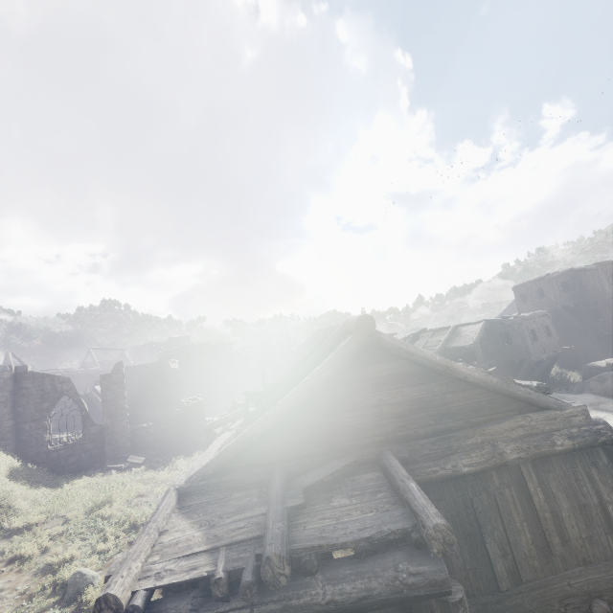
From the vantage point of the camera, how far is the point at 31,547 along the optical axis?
392 inches

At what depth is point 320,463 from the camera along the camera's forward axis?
639cm

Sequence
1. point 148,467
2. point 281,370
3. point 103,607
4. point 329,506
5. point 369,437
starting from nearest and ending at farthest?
point 103,607
point 329,506
point 369,437
point 148,467
point 281,370

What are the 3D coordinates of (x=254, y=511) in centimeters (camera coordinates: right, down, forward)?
(-89, 352, 525)

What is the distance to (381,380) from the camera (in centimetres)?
668

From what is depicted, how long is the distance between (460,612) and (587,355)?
3233cm

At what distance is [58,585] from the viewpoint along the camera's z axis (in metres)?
8.57

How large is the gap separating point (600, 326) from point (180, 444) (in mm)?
34504

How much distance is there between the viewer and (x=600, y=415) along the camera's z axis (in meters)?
14.3

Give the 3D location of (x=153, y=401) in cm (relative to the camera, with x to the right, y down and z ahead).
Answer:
(-1866, 1164, 3744)

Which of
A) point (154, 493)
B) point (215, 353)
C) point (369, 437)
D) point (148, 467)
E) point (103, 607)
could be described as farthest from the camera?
point (215, 353)

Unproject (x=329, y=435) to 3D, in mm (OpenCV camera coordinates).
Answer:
(483, 2765, 6578)

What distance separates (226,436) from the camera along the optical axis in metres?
9.91

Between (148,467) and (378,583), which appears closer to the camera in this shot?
(378,583)

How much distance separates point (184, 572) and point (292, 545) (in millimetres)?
1575

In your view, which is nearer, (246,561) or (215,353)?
(246,561)

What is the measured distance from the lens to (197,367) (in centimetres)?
4197

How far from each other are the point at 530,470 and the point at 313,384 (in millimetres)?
4783

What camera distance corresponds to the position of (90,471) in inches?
687

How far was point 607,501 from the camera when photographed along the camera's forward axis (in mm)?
6215

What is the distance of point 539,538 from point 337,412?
15.2 feet

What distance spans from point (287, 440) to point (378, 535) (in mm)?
2638
